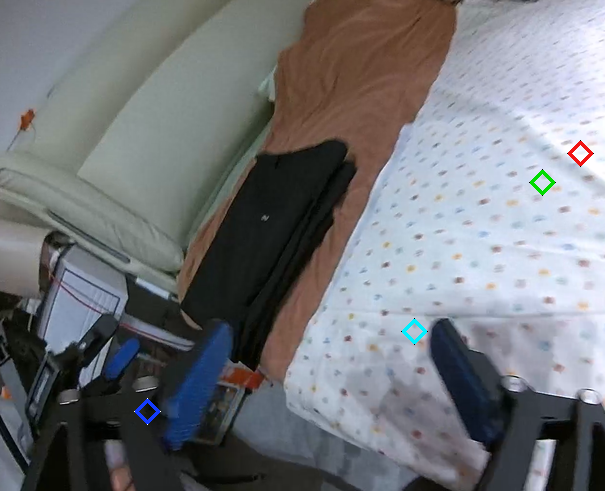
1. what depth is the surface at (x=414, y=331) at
19.4 cm
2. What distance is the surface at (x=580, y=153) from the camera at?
15.2 cm
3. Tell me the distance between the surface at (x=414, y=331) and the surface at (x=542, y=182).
15.1 cm
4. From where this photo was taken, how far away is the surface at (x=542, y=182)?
16.9 cm
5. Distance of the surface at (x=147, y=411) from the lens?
6.5 cm
